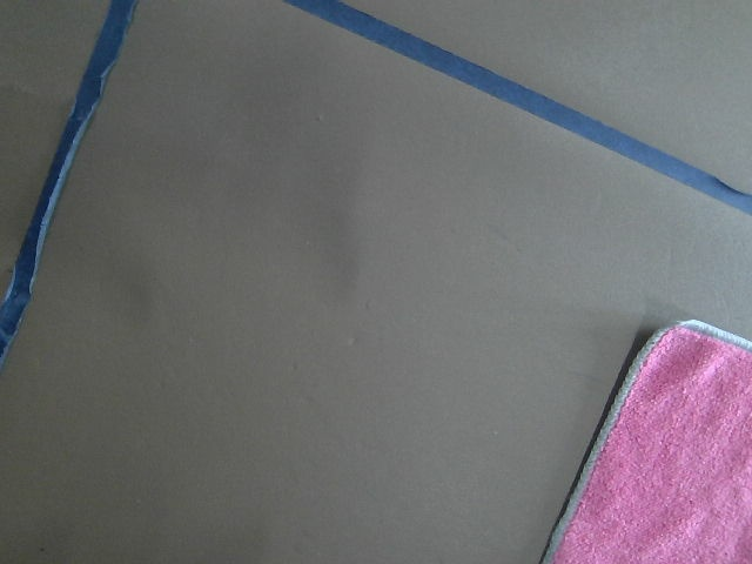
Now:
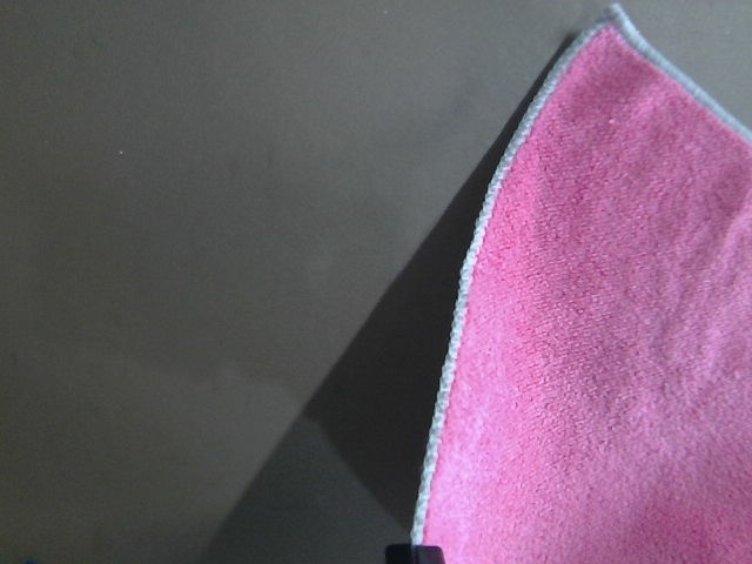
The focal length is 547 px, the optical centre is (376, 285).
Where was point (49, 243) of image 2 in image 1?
out of view
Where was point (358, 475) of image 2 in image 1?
out of view
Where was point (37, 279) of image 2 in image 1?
out of view
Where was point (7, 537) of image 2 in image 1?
out of view
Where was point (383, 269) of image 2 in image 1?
out of view
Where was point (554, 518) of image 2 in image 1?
out of view
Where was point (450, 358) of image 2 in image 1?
out of view
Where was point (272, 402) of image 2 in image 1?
out of view
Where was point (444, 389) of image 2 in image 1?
out of view
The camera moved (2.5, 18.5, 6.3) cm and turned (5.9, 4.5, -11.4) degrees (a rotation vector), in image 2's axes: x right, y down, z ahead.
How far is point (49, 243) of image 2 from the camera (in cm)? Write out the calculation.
Same point in image 1: out of view, so can't triangulate
Depth by eye: about 18.8 cm
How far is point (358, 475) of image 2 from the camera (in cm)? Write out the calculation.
Same point in image 1: out of view, so can't triangulate
Depth by eye: about 21.7 cm
